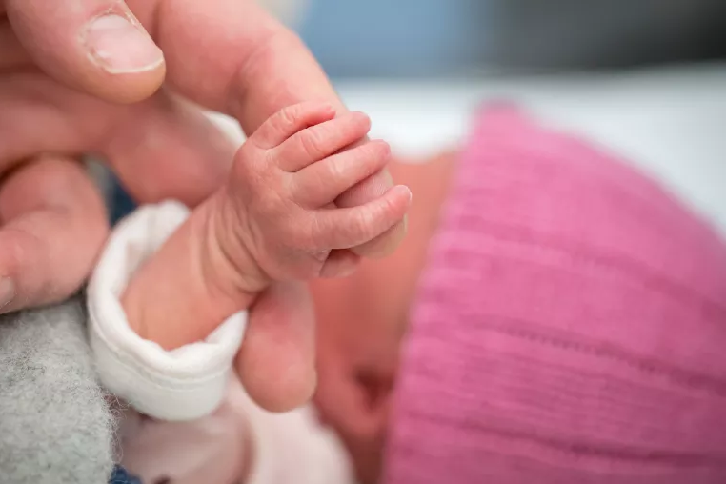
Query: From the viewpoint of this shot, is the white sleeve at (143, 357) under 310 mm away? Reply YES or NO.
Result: YES
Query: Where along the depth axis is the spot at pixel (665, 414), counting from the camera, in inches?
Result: 11.5
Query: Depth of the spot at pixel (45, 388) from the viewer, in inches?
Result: 7.7
